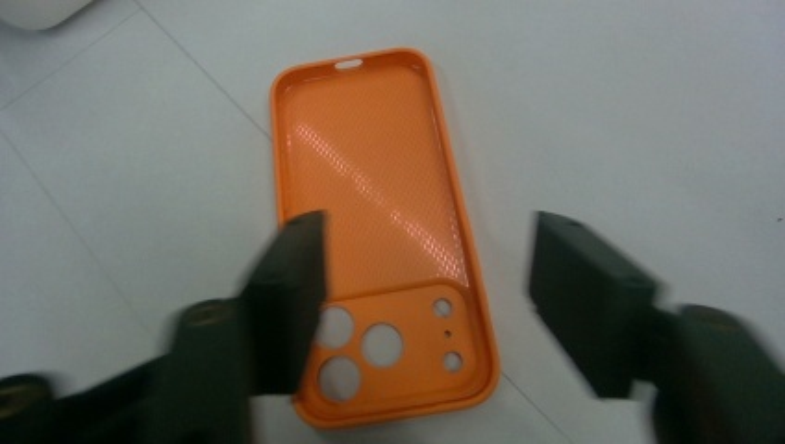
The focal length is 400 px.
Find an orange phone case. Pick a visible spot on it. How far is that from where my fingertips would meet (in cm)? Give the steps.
Where the fingertips would meet: pixel (423, 252), depth: about 11.2 cm
Orange phone case: pixel (361, 141), depth: about 18.1 cm
Forward = object depth - fingertip depth = 18.1 - 11.2 = 6.9 cm
Right of the fingertips: about -2.2 cm
Down from the fingertips: about -4.5 cm
Distance = sqrt(forward^2 + right^2 + down^2) = sqrt(6.9^2 + (-2.2)^2 + (-4.5)^2) = 8.5 cm
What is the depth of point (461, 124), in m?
0.181
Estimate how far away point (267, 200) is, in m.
0.177
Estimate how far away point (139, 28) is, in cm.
20.8
